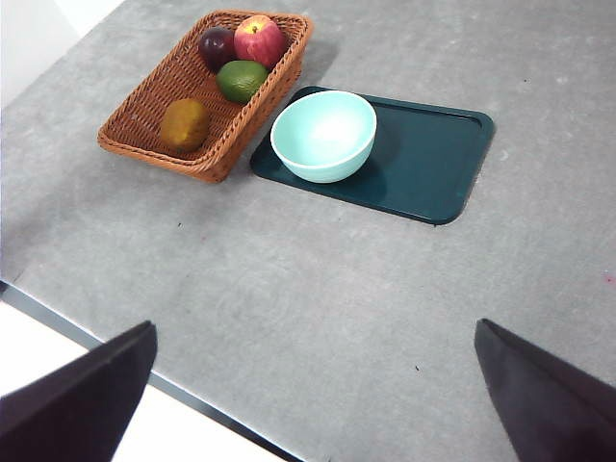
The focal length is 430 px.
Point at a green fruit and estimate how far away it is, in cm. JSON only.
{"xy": [242, 80], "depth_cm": 56.9}
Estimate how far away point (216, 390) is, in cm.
40.8
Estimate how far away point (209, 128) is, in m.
0.59
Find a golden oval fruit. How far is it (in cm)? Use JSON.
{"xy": [185, 122], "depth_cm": 54.2}
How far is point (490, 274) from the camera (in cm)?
41.2
